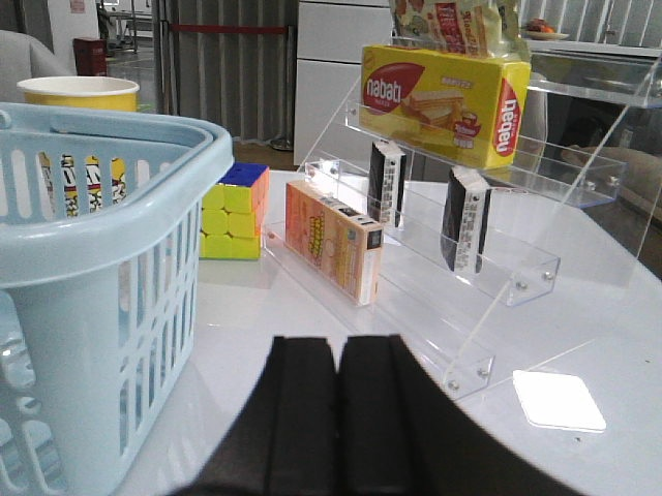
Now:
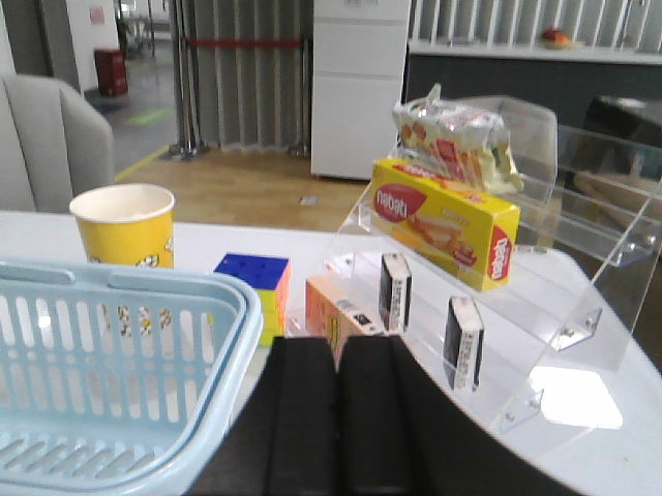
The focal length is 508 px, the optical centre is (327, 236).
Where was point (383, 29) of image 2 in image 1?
[368, 15]
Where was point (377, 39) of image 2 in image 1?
[362, 25]
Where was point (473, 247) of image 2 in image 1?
[477, 113]
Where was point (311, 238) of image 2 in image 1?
[293, 173]
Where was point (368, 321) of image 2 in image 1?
[356, 213]
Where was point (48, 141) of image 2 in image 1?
[15, 99]
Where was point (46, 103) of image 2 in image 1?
[14, 59]
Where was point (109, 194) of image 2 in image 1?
[64, 81]
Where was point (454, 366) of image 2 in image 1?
[455, 240]
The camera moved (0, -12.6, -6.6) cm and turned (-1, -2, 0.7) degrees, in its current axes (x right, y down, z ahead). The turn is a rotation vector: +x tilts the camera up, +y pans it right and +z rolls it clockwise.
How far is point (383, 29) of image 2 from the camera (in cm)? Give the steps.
Same point in image 1: (368, 15)
Lens distortion: small
Without the rotation = (368, 15) rotated by (1, 2, -0.7) degrees = (384, 3)
Shift in y = 3 - 29 = -26 px
Pixels from centre = 3 - 236 = -233 px
Depth = (focal length · move down - pixels from centre · move ahead) / shift = (508 · (-12.6) - (-233) · (-6.6)) / (-26) = (-6400.8 - 1537.8) / (-26) = -7938.6 / (-26) = 305.3 cm
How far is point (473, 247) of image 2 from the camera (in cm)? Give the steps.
Same point in image 1: (477, 113)
Lens distortion: small
Without the rotation = (477, 113) rotated by (1, 2, -0.7) degrees = (496, 100)
Shift in y = 100 - 247 = -147 px
Pixels from centre = 100 - 236 = -136 px
Depth = (focal length · move down - pixels from centre · move ahead) / shift = (508 · (-12.6) - (-136) · (-6.6)) / (-147) = (-6400.8 - 897.6) / (-147) = -7298.4 / (-147) = 49.6 cm
